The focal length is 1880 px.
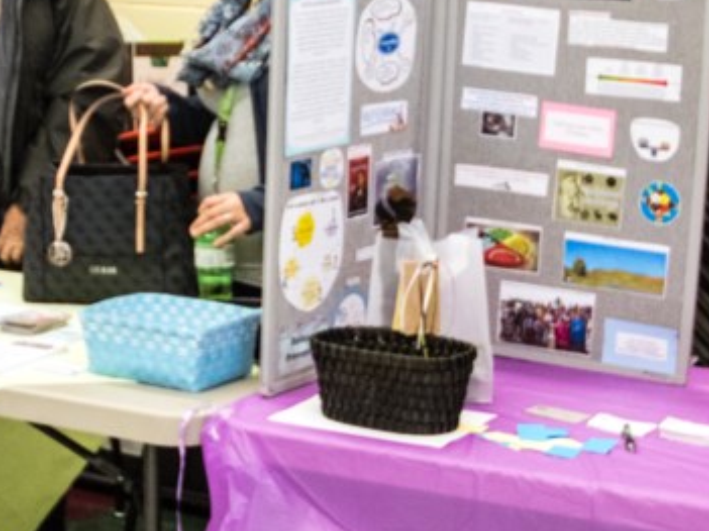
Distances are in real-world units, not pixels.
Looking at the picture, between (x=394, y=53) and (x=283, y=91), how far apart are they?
0.30m

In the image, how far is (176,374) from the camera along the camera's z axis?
2.75 metres

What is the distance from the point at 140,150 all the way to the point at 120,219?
12 cm

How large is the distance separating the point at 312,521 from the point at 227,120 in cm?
89

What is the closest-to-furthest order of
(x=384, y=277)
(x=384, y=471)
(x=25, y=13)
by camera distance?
(x=384, y=471)
(x=384, y=277)
(x=25, y=13)

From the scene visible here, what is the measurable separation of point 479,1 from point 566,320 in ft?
1.69

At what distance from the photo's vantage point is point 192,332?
2.74 metres

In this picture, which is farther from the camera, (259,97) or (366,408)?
(259,97)

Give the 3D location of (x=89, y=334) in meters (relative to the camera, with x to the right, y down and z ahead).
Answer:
(-0.40, 0.10, 2.81)

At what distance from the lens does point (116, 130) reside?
366 centimetres

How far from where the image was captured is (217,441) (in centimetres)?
263

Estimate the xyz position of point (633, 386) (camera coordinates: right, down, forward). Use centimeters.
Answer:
(42, 18, 288)

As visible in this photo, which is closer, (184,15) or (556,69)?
(556,69)

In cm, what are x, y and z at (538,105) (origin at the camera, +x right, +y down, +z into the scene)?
(28, -25, 291)

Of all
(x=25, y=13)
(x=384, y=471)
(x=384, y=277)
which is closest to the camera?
(x=384, y=471)

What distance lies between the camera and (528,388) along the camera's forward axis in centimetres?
286

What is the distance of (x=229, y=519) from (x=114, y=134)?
1218 millimetres

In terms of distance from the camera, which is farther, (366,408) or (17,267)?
(17,267)

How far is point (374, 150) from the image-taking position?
2861mm

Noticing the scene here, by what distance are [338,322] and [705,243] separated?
2.89 ft

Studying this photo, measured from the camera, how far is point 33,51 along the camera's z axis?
3.72 m

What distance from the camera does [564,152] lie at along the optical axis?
2.90m

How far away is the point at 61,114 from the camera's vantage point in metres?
3.73
